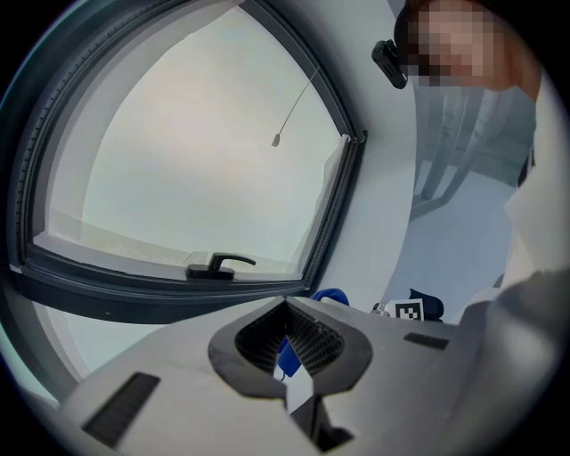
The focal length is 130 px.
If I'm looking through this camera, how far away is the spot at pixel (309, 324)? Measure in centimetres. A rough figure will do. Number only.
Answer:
7
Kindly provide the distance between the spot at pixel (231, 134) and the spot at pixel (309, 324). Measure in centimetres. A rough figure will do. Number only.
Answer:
36
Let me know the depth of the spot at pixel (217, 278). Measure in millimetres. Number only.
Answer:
288
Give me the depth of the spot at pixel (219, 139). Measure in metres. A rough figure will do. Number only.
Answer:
0.24
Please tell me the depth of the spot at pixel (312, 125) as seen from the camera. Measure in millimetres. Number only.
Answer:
413
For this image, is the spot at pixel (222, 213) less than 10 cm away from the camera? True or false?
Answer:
false
